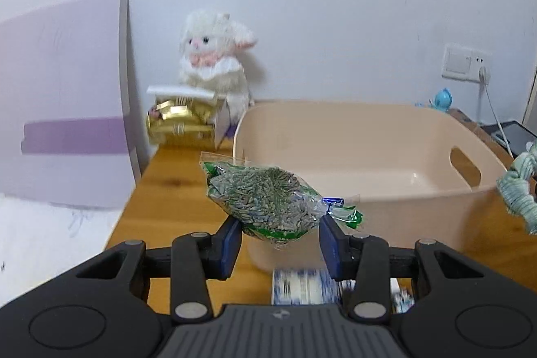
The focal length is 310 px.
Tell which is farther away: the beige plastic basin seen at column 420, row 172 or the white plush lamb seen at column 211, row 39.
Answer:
The white plush lamb
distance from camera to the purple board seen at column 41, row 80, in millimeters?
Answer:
Roughly 572 mm
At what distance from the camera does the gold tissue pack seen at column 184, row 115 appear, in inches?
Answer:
Roughly 20.2 in
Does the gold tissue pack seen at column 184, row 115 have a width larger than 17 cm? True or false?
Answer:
False
